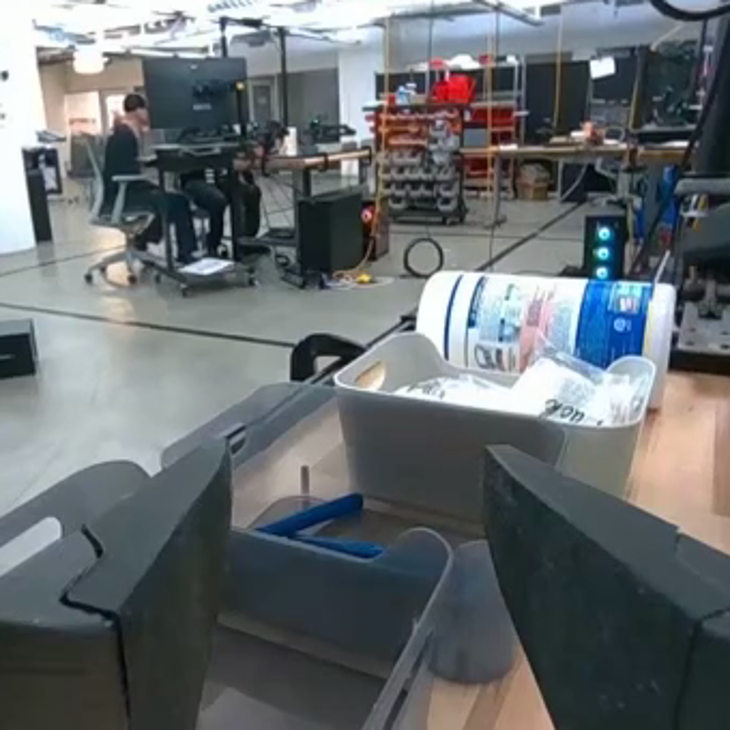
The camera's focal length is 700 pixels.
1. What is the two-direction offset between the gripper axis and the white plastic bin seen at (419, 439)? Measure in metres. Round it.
0.06 metres to the right and 0.11 metres down
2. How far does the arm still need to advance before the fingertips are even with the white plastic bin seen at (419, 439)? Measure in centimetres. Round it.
23 centimetres
